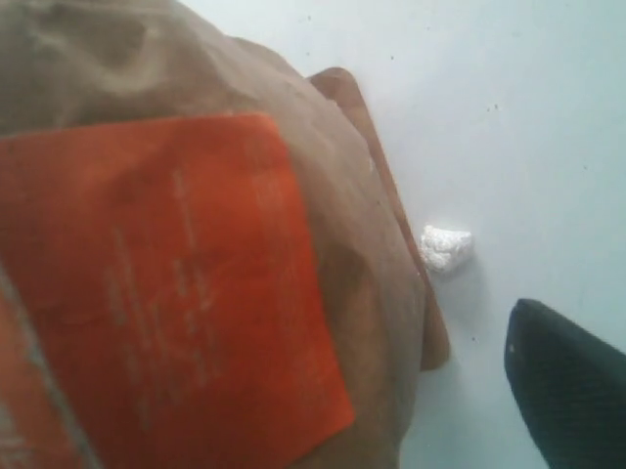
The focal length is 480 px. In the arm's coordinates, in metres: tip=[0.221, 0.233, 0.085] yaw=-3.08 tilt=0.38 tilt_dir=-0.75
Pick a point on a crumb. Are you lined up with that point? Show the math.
Crumb: at (445, 247)
Spot straight below the gripper: (355, 279)
Offset right in the image ≈ 0.034 m
Offset up in the image ≈ 0.015 m
Image right, in the arm's axes = (cos(yaw), sin(yaw)) = (cos(-3.08), sin(-3.08)) = (-0.998, -0.062)
Image up, in the arm's axes = (-sin(yaw), cos(yaw)) = (0.062, -0.998)
Move = offset right * image right + offset up * image up = 0.034 * (-0.998, -0.062) + 0.015 * (0.062, -0.998) = (-0.033, -0.017) m
New position = tip + move = (0.221, 0.233) + (-0.033, -0.017) = (0.188, 0.216) m
Distance to move = sqrt((-0.033)^2 + (-0.017)^2) = 0.037 m
Lined up (within 0.02 m)? 0.037 >= 0.02, so no
